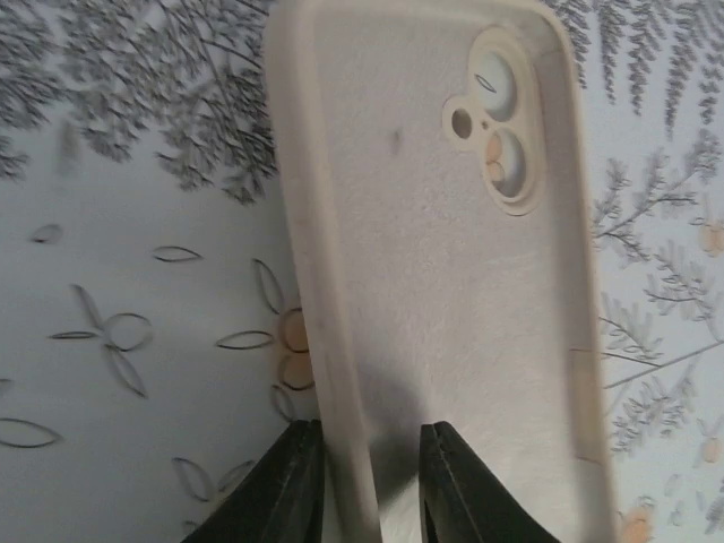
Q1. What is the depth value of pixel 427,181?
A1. 10.5 centimeters.

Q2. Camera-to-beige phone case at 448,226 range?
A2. 10.9 centimeters.

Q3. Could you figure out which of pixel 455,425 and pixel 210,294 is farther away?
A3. Pixel 455,425.

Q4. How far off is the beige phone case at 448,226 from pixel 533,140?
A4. 3.4 centimeters.

